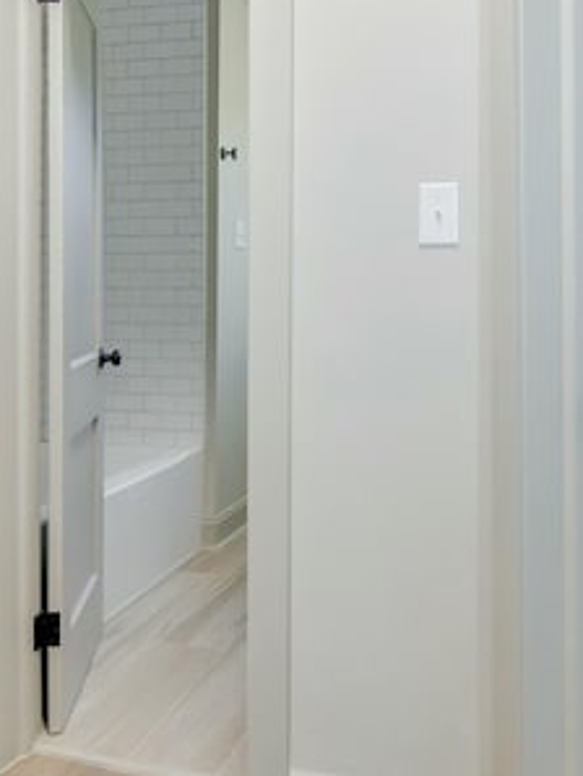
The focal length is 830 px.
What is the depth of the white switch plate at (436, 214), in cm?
179.2
